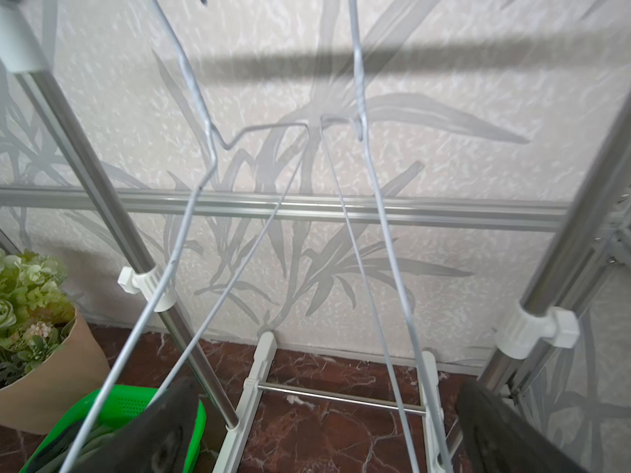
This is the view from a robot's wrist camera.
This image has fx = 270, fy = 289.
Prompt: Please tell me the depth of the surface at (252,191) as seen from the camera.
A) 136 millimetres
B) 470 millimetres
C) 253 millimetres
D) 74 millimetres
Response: B

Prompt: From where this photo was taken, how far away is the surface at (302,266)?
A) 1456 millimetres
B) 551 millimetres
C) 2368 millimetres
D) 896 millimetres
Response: B

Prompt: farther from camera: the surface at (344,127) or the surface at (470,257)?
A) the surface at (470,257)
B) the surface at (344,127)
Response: A

